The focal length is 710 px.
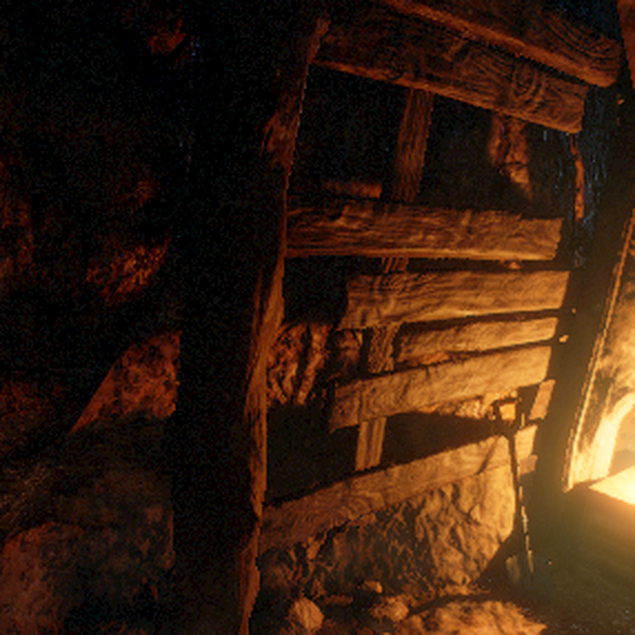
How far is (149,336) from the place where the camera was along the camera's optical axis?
3228mm

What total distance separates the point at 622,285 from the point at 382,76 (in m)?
2.66

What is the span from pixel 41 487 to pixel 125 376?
0.65m

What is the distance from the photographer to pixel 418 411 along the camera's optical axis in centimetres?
444

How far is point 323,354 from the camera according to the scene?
13.4ft

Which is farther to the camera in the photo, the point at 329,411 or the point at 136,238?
the point at 329,411

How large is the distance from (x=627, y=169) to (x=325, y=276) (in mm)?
2043

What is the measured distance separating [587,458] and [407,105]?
3.08m

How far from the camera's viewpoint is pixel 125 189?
2.62 meters

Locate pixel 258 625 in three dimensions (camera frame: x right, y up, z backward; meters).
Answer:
(-0.33, -1.70, -3.70)

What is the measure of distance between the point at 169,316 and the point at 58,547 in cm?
134

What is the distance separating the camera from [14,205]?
97.1 inches

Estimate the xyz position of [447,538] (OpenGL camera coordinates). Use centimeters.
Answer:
(83, -143, -442)

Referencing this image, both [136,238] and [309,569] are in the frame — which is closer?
[136,238]

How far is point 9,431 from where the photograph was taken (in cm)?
277

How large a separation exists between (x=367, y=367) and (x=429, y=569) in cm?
168

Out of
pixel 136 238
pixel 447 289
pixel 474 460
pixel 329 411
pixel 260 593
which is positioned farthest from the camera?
pixel 474 460

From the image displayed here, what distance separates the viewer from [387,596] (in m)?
4.09

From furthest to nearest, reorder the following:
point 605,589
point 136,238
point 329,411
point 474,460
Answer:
point 605,589, point 474,460, point 329,411, point 136,238

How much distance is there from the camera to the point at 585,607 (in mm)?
4336

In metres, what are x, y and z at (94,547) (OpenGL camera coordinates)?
(-1.17, -1.21, -3.53)

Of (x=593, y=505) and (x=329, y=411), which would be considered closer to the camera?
(x=329, y=411)

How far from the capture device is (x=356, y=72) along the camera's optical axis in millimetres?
2968
